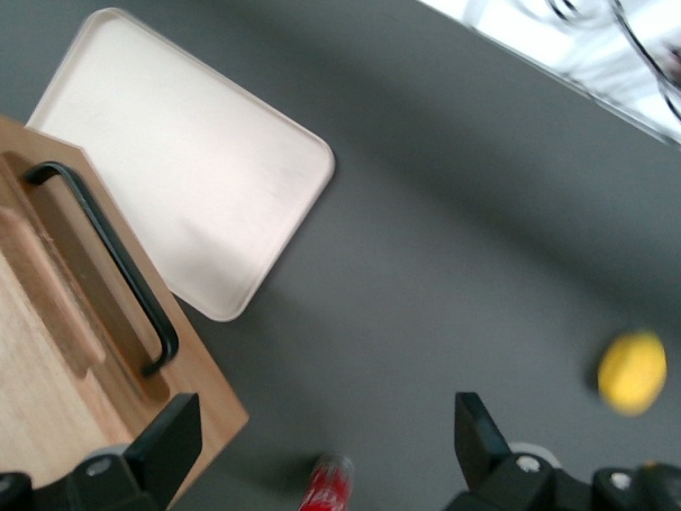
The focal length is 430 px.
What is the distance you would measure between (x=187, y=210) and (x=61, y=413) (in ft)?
1.230

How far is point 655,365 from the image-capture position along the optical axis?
47.4cm

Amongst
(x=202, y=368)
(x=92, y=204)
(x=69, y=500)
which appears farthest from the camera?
(x=202, y=368)

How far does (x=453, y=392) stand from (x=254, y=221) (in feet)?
1.098

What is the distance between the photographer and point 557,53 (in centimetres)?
52.6

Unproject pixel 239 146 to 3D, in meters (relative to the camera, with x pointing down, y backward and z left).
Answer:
(-0.143, -0.568, 0.131)

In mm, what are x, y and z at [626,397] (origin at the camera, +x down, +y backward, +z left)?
(160, -478, -323)

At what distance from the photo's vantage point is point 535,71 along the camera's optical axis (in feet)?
1.733

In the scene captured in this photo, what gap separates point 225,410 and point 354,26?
18.82 inches

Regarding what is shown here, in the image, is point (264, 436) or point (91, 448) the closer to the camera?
point (91, 448)

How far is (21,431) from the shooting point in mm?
240

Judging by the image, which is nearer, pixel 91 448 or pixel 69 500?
pixel 69 500

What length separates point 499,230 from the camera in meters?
0.534

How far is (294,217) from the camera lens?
0.562 meters

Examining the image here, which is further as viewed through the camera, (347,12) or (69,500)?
(347,12)

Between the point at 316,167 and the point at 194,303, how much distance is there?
24.0cm

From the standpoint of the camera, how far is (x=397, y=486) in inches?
21.62

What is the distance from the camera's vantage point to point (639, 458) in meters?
0.518

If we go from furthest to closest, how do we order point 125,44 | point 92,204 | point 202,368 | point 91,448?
point 125,44, point 202,368, point 92,204, point 91,448

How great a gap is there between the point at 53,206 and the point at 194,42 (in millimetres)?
372

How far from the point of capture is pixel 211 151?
0.572 meters

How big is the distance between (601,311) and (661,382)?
0.362ft

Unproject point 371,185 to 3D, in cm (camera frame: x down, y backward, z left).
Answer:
(-8.9, -55.1, -3.9)
